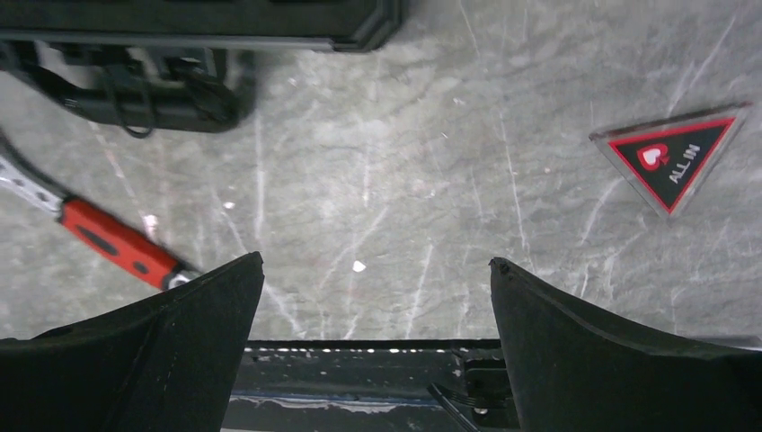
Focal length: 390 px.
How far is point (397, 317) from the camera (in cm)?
30.4
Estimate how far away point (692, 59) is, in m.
0.186
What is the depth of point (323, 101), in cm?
23.6
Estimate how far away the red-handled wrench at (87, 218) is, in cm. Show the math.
Real size ~ 3.0 cm
Edges: (76, 236), (96, 207)
Size in pixels = sqrt((96 - 76)**2 + (236 - 207)**2) = 35 px
Depth = focal length * real size / size in pixels = 390 * 3.0 / 35 = 33.4 cm
